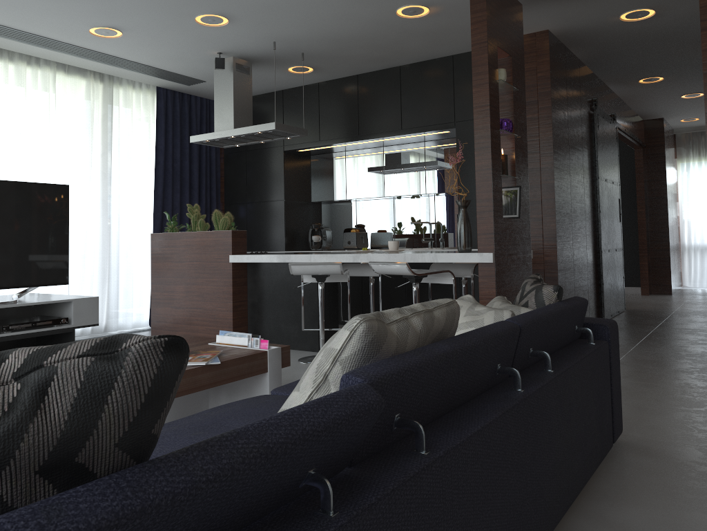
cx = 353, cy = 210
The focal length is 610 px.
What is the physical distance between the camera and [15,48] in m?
5.19

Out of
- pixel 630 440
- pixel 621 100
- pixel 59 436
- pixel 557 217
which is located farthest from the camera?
pixel 621 100

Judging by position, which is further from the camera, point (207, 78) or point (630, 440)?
point (207, 78)

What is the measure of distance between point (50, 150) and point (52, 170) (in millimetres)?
185

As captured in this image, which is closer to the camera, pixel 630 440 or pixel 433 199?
pixel 630 440

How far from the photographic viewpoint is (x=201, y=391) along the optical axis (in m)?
3.04

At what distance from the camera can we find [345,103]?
629cm

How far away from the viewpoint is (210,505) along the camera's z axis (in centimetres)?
72

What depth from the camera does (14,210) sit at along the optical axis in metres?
3.99

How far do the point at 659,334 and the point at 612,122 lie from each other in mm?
2679

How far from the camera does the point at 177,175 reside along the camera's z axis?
22.0ft

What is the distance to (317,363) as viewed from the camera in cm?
126

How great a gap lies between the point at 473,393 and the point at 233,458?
2.98ft

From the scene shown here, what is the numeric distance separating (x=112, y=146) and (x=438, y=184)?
3317 mm

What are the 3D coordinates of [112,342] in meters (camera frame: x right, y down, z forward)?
(-0.26, 0.14, 0.66)

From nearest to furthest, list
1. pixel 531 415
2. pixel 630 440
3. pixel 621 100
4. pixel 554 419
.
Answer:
pixel 531 415, pixel 554 419, pixel 630 440, pixel 621 100

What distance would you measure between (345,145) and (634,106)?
417cm

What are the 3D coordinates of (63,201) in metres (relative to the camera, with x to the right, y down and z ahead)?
(-2.03, -0.07, 4.28)

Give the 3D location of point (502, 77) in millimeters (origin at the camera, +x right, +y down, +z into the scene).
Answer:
(970, -867, 3976)

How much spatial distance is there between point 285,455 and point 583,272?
17.3 ft

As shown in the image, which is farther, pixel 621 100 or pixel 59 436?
pixel 621 100

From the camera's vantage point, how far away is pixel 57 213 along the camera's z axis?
167 inches

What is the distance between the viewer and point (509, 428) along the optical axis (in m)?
1.44
